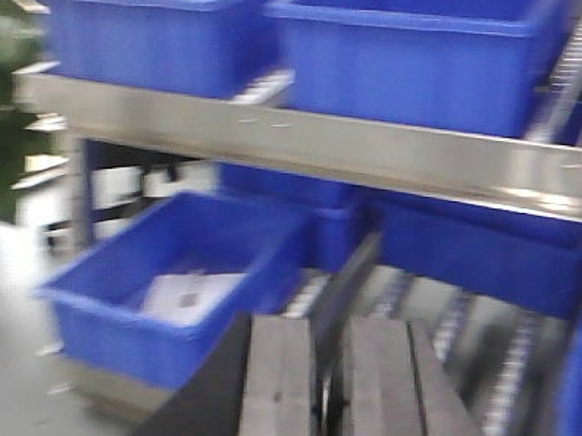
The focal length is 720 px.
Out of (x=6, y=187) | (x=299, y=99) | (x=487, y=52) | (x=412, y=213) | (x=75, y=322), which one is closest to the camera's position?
(x=487, y=52)

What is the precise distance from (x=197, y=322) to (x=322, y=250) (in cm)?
44.7

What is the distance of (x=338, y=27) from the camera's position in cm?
99.0

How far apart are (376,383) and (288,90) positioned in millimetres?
1020

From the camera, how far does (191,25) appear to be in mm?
1089

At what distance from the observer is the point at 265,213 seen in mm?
1605

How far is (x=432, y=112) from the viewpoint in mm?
998

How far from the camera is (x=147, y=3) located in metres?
1.074

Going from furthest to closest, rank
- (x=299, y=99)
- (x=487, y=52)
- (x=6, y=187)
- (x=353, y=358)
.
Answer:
(x=6, y=187)
(x=299, y=99)
(x=487, y=52)
(x=353, y=358)

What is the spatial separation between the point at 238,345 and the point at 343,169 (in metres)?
0.974

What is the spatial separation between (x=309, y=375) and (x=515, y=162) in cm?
90.5

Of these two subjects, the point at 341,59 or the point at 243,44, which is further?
the point at 243,44

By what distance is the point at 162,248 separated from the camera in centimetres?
167.1

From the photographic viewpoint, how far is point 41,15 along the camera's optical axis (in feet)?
4.000

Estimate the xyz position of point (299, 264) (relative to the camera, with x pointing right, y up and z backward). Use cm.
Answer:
(2.0, -10.4, -160.6)

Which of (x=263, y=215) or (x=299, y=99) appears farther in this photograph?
(x=263, y=215)

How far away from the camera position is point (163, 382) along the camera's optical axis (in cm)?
134.0

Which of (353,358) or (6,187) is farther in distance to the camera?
(6,187)

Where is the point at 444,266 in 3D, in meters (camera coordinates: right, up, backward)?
(0.349, -0.109, -1.624)

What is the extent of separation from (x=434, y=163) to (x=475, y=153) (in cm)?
6.1

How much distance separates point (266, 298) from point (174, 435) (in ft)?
4.601

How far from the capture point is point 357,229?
5.391ft

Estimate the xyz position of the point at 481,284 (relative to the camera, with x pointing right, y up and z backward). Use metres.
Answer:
(0.418, -0.144, -1.570)
